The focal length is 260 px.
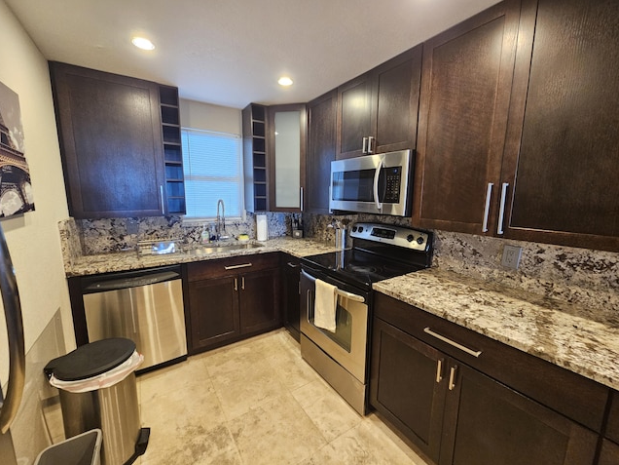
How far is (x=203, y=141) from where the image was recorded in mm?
2844

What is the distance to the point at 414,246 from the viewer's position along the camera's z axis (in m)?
1.92

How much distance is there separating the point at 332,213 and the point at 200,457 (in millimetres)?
1964

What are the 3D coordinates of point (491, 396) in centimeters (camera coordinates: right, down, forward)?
(77, 69, 110)

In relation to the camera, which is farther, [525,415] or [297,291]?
[297,291]

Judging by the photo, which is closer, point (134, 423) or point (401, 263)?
point (134, 423)

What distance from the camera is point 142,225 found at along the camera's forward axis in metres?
2.52

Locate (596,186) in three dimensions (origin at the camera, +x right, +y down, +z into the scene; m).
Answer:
(1.14, -0.18, 1.03)

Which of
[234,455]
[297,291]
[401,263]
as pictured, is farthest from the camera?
[297,291]

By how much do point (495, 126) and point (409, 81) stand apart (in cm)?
66

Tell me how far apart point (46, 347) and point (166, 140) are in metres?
1.88

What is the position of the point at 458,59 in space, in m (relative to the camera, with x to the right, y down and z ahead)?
(0.82, -0.95, 1.43)

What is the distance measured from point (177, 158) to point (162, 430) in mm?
2240

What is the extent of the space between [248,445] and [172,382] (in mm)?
883

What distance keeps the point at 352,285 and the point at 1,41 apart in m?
2.18

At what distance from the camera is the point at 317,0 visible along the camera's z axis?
1.26 meters

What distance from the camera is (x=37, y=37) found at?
1547 millimetres

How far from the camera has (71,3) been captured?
1275 millimetres

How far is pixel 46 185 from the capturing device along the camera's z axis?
160 centimetres

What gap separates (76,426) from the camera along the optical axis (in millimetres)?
1371

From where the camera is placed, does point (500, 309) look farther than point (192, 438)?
No

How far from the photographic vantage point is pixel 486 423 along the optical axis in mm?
1124

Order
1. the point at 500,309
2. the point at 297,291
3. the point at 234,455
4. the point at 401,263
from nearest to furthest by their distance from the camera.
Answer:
the point at 500,309 → the point at 234,455 → the point at 401,263 → the point at 297,291
